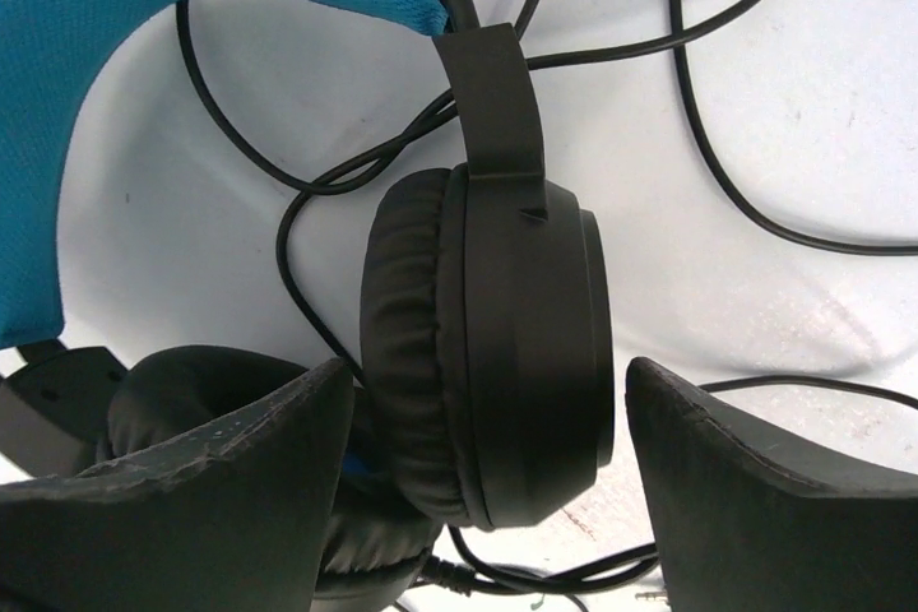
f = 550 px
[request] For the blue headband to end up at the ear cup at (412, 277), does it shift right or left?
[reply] right
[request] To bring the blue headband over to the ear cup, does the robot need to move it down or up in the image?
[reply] down
